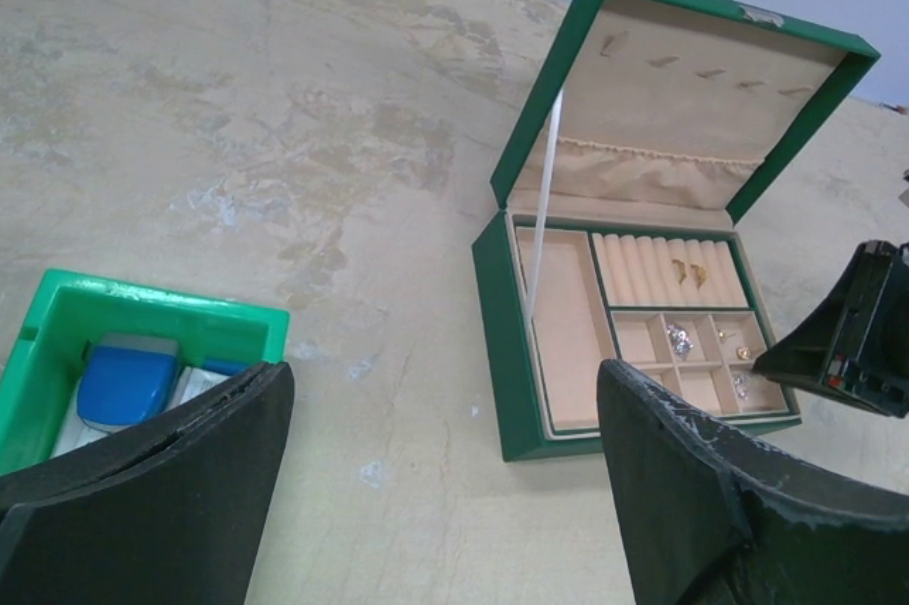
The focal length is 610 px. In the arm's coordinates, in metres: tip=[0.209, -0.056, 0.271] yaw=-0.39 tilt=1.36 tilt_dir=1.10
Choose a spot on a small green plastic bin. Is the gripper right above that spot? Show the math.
Small green plastic bin: pixel (84, 307)
Where the gripper would land: (305, 513)
Error right in the image ≈ -0.132 m
Error up in the image ≈ 0.084 m
Image right, in the arm's axes = (cos(yaw), sin(yaw)) = (cos(-0.39), sin(-0.39)) = (0.925, -0.380)
Image up, in the arm's axes = (-sin(yaw), cos(yaw)) = (0.380, 0.925)
Move = error right × image right + error up × image up = -0.132 × (0.925, -0.380) + 0.084 × (0.380, 0.925) = (-0.090, 0.128) m
Goal = tip + move = (0.209, -0.056) + (-0.090, 0.128) = (0.119, 0.072) m
Distance to move = √((-0.090)² + 0.128²) = 0.156 m
Lined up (within 0.02 m)? 0.156 ≥ 0.02, so no
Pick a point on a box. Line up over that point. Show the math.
Box: pixel (691, 85)
Where the gripper would land: (305, 513)
Error right in the image ≈ 0.204 m
Error up in the image ≈ 0.264 m
Image right, in the arm's axes = (cos(yaw), sin(yaw)) = (cos(-0.39), sin(-0.39)) = (0.925, -0.380)
Image up, in the arm's axes = (-sin(yaw), cos(yaw)) = (0.380, 0.925)
Move = error right × image right + error up × image up = 0.204 × (0.925, -0.380) + 0.264 × (0.380, 0.925) = (0.289, 0.167) m
Goal = tip + move = (0.209, -0.056) + (0.289, 0.167) = (0.498, 0.111) m
Distance to move = √(0.289² + 0.167²) = 0.334 m
Already lined up (within 0.02 m)? 0.334 ≥ 0.02, so no
